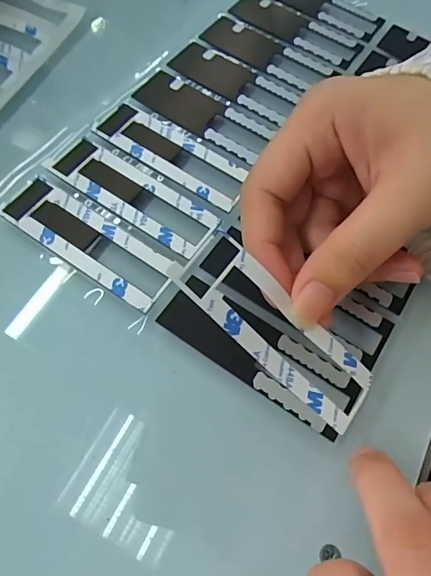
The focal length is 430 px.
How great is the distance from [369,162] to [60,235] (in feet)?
0.45

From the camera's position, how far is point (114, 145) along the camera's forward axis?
0.741ft

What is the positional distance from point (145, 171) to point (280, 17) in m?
0.15

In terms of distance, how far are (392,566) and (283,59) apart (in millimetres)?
260

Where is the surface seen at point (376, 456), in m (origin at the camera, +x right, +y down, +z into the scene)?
(0.056, 0.058, 0.150)

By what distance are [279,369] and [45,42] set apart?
0.24 metres

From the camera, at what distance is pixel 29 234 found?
199mm

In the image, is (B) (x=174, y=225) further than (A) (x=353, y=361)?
Yes

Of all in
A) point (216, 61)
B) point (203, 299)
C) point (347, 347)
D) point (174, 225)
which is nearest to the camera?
point (203, 299)

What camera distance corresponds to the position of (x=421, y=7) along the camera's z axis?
1.596 ft

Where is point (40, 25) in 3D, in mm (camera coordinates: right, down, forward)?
(-106, -158, 261)

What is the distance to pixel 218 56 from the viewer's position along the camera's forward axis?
0.849 feet

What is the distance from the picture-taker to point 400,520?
0.388ft

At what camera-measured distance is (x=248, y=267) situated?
156mm

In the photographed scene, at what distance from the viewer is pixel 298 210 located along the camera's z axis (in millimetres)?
179

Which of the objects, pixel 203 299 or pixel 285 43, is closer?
pixel 203 299

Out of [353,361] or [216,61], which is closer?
[353,361]

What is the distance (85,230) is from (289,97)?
14.0cm

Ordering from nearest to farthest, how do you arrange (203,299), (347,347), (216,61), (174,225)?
(203,299) → (347,347) → (174,225) → (216,61)

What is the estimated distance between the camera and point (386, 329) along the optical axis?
0.19 meters

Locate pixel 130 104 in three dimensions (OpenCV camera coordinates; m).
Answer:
(-0.047, -0.101, 0.238)

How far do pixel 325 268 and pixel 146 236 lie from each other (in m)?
0.09

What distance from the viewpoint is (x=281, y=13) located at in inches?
11.03
